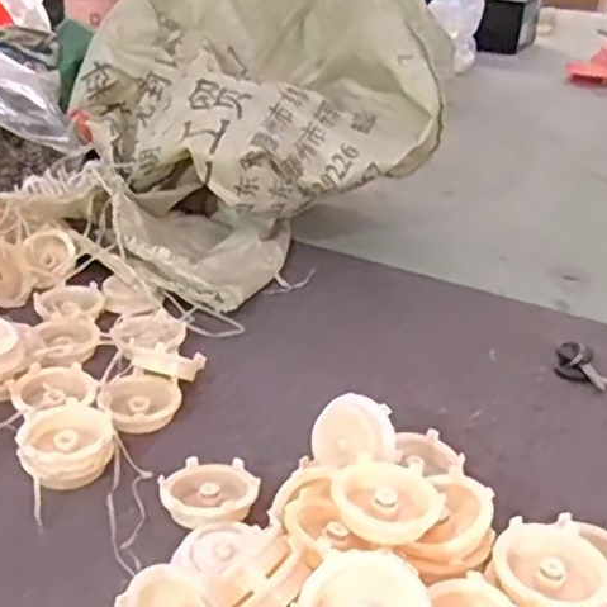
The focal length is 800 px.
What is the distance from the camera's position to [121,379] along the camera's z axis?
583 mm

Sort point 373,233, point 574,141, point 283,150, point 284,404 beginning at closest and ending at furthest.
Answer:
point 284,404
point 283,150
point 373,233
point 574,141

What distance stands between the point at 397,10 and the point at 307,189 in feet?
0.624

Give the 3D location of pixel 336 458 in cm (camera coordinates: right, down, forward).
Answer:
(2.0, 9.5, 49.3)

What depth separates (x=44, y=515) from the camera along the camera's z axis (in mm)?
472

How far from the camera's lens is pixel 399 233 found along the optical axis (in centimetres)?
95.2

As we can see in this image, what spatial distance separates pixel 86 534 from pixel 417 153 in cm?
49.6

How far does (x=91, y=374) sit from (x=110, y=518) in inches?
5.60

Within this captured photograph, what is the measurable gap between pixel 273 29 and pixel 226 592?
695 millimetres

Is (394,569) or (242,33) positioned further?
(242,33)

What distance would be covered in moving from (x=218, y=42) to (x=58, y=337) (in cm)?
40.5

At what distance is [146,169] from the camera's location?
764mm

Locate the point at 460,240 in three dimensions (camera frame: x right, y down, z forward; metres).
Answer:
(0.181, -0.073, 0.930)

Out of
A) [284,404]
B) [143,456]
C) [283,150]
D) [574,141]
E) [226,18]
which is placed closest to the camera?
[143,456]

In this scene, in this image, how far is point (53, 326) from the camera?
643 millimetres

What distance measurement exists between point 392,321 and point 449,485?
10.62 inches

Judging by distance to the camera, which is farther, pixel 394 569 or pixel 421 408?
pixel 421 408

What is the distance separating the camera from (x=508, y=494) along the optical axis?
1.775 ft

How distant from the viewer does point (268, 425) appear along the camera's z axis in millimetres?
569

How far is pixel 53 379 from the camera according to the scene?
0.579m

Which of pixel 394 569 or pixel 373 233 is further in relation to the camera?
pixel 373 233

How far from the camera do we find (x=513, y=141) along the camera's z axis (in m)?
1.230

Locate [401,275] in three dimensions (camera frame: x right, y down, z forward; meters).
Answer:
(0.099, -0.028, 0.822)
